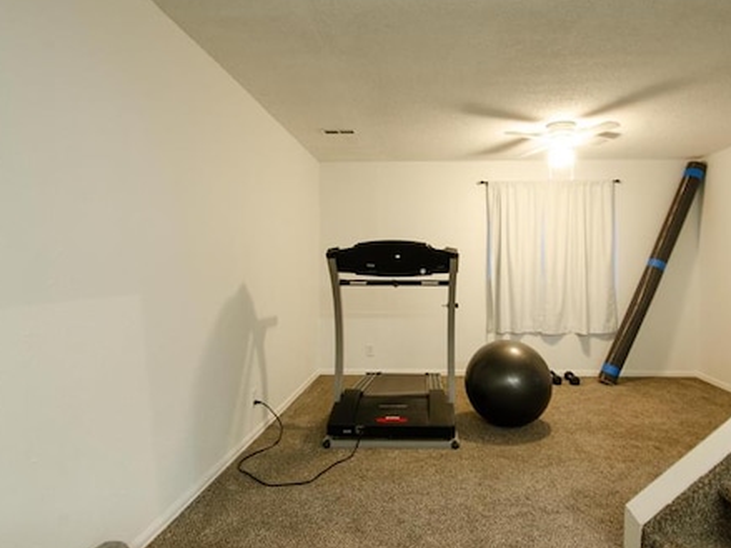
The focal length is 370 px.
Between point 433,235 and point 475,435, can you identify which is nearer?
point 475,435

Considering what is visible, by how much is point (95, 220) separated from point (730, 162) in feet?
15.8

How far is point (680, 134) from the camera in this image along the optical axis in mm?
2914

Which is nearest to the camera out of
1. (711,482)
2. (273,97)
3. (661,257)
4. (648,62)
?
(711,482)

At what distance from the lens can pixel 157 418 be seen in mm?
1683

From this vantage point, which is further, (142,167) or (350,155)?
(350,155)

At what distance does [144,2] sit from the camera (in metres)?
1.52

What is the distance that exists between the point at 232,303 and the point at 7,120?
1.36 m

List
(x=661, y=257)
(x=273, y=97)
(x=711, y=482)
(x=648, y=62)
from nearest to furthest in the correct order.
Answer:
(x=711, y=482)
(x=648, y=62)
(x=273, y=97)
(x=661, y=257)

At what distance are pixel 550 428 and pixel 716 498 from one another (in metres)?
1.36

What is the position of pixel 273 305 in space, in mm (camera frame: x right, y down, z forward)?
(-679, 229, 2908)

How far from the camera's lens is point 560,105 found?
7.97 feet

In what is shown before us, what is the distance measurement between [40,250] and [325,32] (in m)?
1.42

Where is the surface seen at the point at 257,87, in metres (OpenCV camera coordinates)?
(-0.66, -1.18, 2.32)

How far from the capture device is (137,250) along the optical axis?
156 cm

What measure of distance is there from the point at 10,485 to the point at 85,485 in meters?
0.27

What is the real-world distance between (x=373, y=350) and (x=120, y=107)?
3.18 metres

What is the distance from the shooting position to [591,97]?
90.5 inches

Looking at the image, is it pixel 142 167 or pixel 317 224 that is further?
pixel 317 224

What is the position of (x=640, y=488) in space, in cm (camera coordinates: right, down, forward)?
(142, 109, 188)

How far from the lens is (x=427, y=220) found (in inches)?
156

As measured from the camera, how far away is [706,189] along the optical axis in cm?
347

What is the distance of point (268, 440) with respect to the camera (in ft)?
8.47
